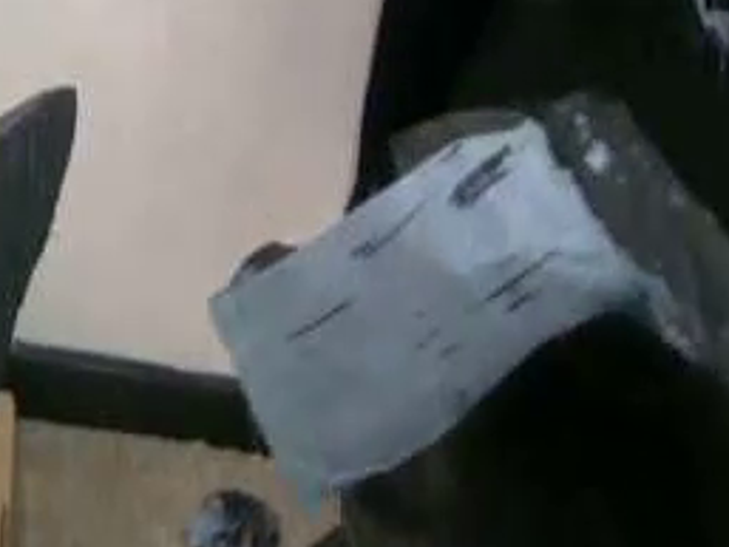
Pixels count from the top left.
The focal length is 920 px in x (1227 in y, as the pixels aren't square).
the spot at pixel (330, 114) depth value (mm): 590
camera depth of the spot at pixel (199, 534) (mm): 659
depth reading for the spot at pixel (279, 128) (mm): 590
